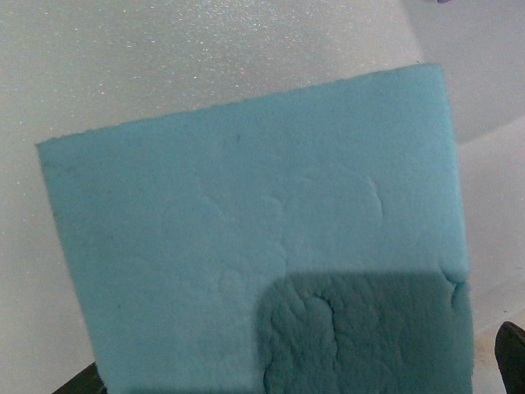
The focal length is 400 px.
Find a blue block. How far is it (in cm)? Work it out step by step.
Location: (266, 251)
Opposite edges: (89, 327), (466, 258)
Size in pixels = sqrt((466 - 89)^2 + (327 - 258)^2) = 383 px
Physical size: about 6.1 cm
Depth = focal length * physical size / size in pixels = 400 * 6.1 / 383 = 6.4 cm
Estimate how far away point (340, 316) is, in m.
0.064
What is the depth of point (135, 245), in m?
0.062
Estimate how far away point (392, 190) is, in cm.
6.2
